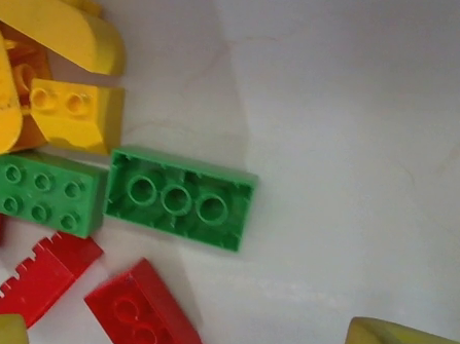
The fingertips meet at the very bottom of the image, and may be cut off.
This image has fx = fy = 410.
lateral correction for the green eight-stud brick located at [39, 193] - left
the red brick located at [147, 329] horizontal offset from tool tip - left by 0.7 in
the green three-hole brick located at [180, 196] forward separation from the jaw tips along the approach axis - 3.6 in
fingertip plane to the red brick located at [147, 329] - 2.9 in
end effector to the green eight-stud brick located at [39, 193] axial - 4.1 in
